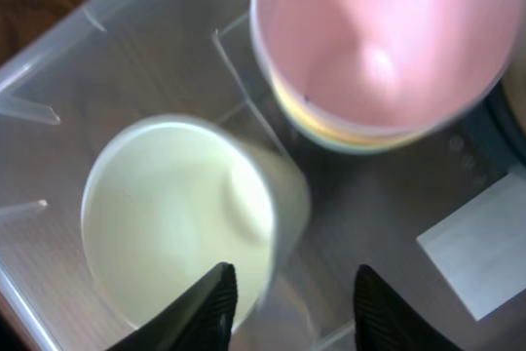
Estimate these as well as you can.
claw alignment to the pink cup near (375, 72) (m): right by 0.05, then up by 0.05
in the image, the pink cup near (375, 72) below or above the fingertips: above
